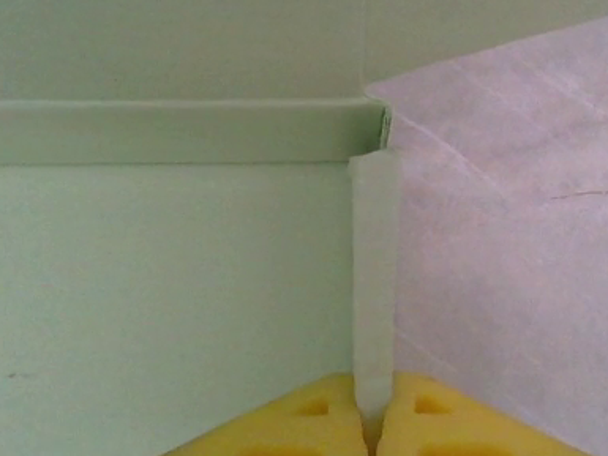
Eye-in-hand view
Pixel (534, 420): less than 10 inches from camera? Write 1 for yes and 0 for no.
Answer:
1
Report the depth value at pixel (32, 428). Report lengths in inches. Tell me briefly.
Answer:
About 4.9 inches.
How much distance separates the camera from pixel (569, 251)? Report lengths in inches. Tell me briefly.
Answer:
The depth is 4.6 inches.
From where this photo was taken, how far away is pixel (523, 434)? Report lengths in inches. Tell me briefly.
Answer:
Estimated at 2.8 inches.
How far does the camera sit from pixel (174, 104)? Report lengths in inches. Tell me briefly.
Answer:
Roughly 4.6 inches from the viewpoint.
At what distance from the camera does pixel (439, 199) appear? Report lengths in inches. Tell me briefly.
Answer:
It's about 4.7 inches away.
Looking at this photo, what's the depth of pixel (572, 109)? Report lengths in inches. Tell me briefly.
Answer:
About 4.5 inches from the camera.
